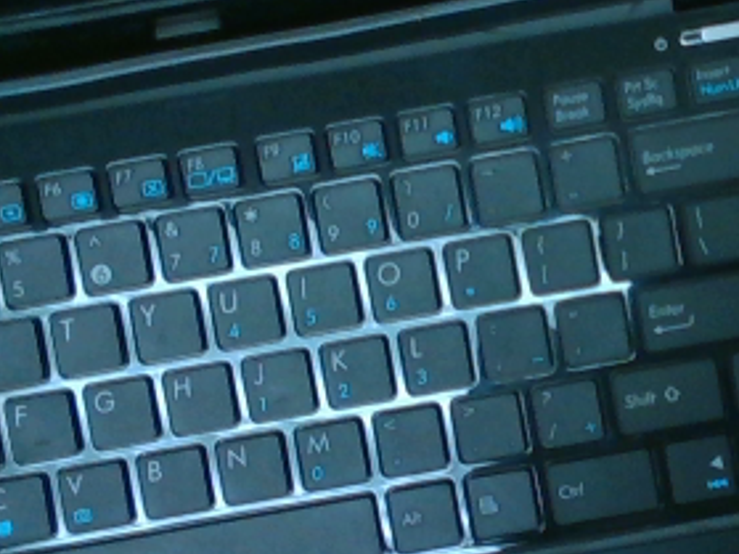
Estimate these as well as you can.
What's the distance to the laptop at (321, 414) from the camera position (centimetres)?
Answer: 38.5
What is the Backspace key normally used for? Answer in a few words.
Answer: Deleting typed characters
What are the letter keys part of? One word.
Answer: Keyboard
What is the depth value of point (274, 404) (centimetres)?
Answer: 38.6
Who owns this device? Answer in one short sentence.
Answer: I can't tell who owns it from the photo.
Depth of point (470, 3) from the viewer (centimetres)?
Answer: 39.1
